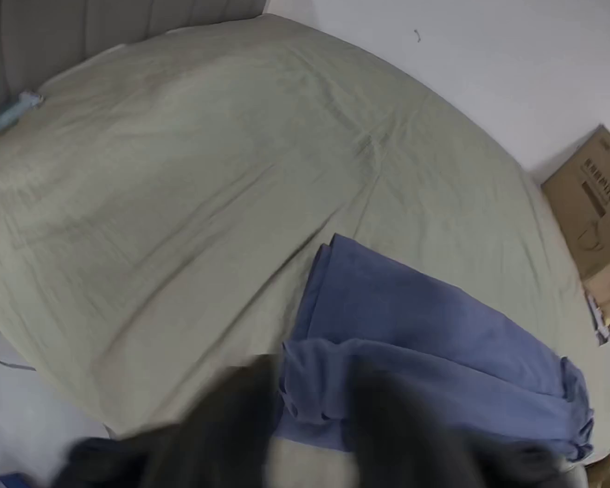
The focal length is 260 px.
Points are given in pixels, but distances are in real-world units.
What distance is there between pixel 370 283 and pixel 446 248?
0.520 ft

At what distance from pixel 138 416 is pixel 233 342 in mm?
81

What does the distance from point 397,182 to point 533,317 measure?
333 millimetres

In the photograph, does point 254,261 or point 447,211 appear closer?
point 254,261

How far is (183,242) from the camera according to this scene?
7.52 inches

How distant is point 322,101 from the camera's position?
405mm

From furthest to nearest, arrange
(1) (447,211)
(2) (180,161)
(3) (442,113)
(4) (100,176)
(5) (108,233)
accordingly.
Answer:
(3) (442,113) > (1) (447,211) > (2) (180,161) > (4) (100,176) > (5) (108,233)

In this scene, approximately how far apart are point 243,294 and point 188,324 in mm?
46

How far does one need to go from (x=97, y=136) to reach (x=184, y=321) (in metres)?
0.227

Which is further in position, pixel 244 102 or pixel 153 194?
pixel 244 102

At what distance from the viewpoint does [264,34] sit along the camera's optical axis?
21.99 inches

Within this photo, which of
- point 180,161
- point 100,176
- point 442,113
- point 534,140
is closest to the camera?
point 100,176

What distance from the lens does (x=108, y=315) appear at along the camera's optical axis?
0.140 metres

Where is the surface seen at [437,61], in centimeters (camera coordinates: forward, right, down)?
(78.6, 51.1, -71.9)

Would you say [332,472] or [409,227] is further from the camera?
[409,227]

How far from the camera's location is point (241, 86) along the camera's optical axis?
13.79 inches

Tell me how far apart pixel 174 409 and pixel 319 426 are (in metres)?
0.092

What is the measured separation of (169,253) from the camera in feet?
0.596

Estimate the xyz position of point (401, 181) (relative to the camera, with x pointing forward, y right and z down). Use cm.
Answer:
(35.3, 13.6, -9.0)

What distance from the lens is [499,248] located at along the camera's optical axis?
0.379 m

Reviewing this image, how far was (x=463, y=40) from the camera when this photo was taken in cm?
68.0

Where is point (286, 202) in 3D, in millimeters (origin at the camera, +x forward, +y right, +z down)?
(252, -18, -40)

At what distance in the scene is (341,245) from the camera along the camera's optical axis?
0.239m
